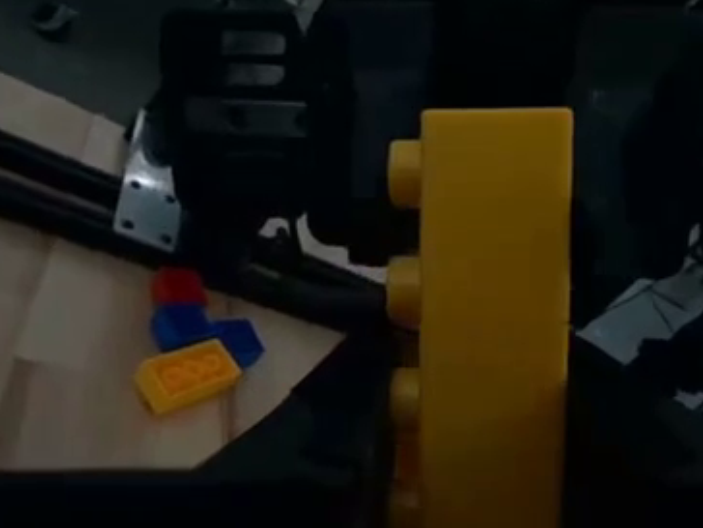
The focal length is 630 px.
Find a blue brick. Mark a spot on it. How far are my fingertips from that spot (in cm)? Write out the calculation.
Where the fingertips would meet: pixel (467, 350), depth: about 11.0 cm
Blue brick: pixel (236, 331), depth: about 47.1 cm
Forward = object depth - fingertip depth = 47.1 - 11.0 = 36.1 cm
Right of the fingertips: about -14.1 cm
Down from the fingertips: about 4.9 cm
Total distance = sqrt(forward^2 + right^2 + down^2) = sqrt(36.1^2 + (-14.1)^2 + 4.9^2) = 39.1 cm
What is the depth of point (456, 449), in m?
0.082
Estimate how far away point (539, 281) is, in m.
0.082
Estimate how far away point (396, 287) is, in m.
0.086
